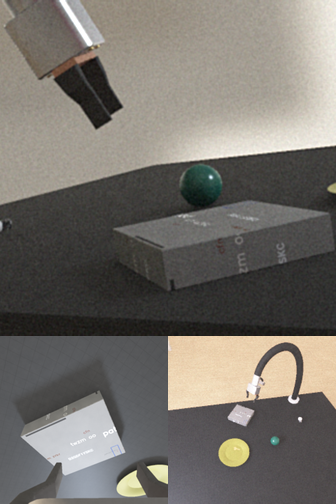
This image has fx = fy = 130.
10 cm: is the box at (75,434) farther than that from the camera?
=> yes
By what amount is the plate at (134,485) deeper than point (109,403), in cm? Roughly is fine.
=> 19 cm
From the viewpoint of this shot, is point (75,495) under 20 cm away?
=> no
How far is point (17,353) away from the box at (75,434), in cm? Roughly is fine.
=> 14 cm
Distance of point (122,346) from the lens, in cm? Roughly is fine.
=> 18 cm
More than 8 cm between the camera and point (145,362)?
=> yes
